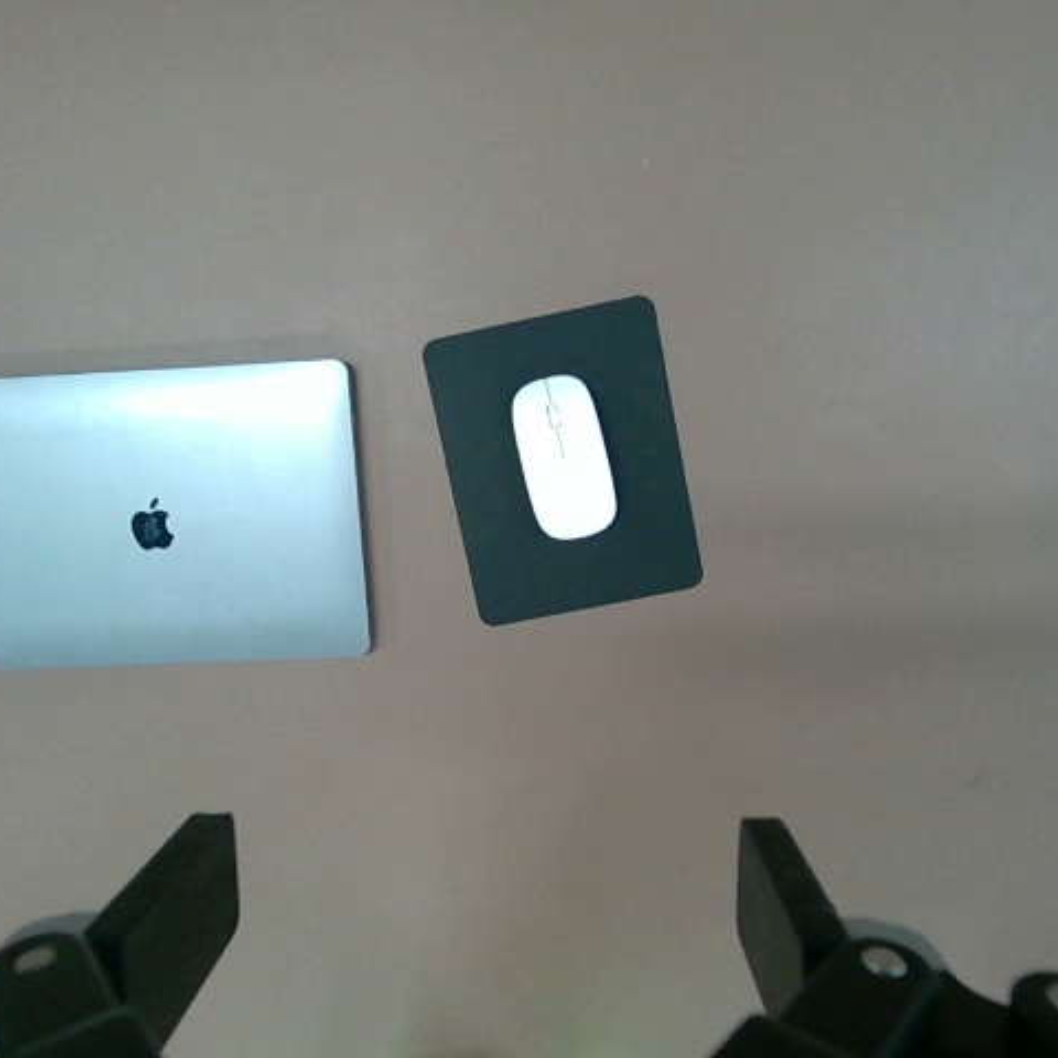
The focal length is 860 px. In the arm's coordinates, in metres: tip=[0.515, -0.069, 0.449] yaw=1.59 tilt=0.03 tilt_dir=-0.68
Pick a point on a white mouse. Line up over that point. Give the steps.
White mouse: pixel (563, 457)
Going straight down, the gripper lands at: (541, 552)
Error right in the picture ≈ 0.017 m
Error up in the picture ≈ 0.069 m
Picture right, in the arm's axes = (cos(yaw), sin(yaw)) = (cos(1.59), sin(1.59)) = (-0.019, 1.000)
Picture up, in the arm's axes = (-sin(yaw), cos(yaw)) = (-1.000, -0.019)
Move = error right * picture right + error up * picture up = 0.017 * (-0.019, 1.000) + 0.069 * (-1.000, -0.019) = (-0.069, 0.016) m
New position = tip + move = (0.515, -0.069) + (-0.069, 0.016) = (0.446, -0.053) m
Distance to move = sqrt((-0.069)^2 + 0.016^2) = 0.071 m
Lined up to begin with (within 0.02 m)? 0.071 >= 0.02, so no
